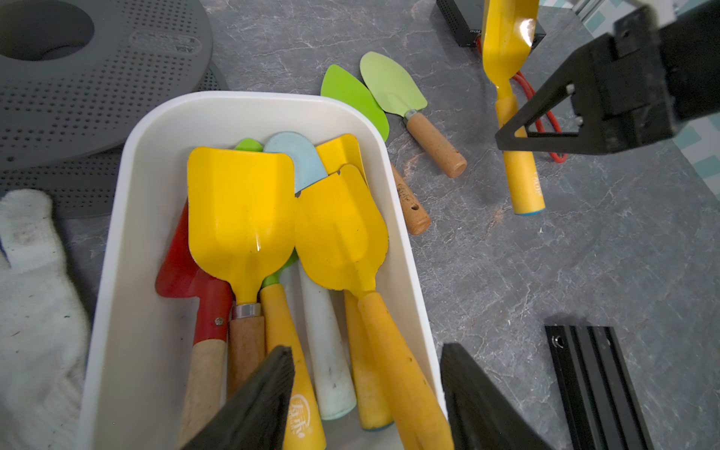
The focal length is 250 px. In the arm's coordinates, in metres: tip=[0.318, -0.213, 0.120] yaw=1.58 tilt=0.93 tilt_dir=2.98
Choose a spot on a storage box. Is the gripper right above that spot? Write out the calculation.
Storage box: at (250, 102)
Where the gripper would land: (334, 353)
Error right in the image ~ -0.073 m
Error up in the image ~ 0.149 m
Image right, in the arm's axes = (cos(yaw), sin(yaw)) = (cos(1.58), sin(1.58)) = (-0.009, 1.000)
Image up, in the arm's axes = (-sin(yaw), cos(yaw)) = (-1.000, -0.009)
Move = error right * image right + error up * image up = -0.073 * (-0.009, 1.000) + 0.149 * (-1.000, -0.009) = (-0.148, -0.074) m
New position = tip + move = (0.318, -0.213) + (-0.148, -0.074) = (0.170, -0.287) m
Distance to move = sqrt((-0.148)**2 + (-0.074)**2) = 0.165 m
Lined up (within 0.02 m)? 0.165 >= 0.02, so no
